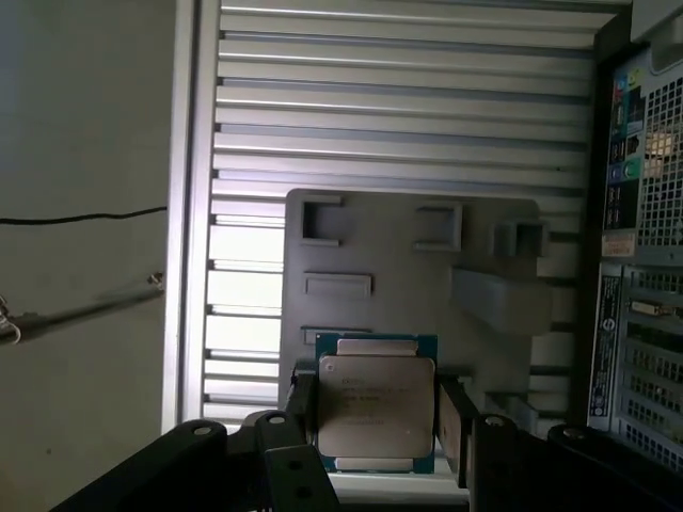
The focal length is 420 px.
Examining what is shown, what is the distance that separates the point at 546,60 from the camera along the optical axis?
1.181ft

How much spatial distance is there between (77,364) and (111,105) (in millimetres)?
767

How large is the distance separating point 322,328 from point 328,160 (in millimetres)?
144

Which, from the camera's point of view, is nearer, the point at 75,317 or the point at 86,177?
the point at 75,317

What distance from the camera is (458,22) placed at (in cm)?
36.0

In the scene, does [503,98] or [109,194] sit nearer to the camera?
[503,98]

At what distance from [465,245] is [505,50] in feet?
0.564

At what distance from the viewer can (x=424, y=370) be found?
156 millimetres

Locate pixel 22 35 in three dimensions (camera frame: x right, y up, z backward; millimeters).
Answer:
(-921, 650, -1205)

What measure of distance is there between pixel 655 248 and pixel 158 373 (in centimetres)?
126.1

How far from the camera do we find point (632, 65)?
32.1cm

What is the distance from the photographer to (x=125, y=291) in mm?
1224

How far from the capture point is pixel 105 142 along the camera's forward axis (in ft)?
3.984

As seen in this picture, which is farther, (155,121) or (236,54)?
(155,121)

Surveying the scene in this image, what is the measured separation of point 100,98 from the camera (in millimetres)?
1210

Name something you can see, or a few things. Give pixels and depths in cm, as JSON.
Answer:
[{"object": "cpu", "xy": [376, 403], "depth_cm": 15.5}]

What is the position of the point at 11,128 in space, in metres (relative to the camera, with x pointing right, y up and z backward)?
(-0.963, 0.386, -1.212)

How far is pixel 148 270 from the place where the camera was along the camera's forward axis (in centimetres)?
122.3
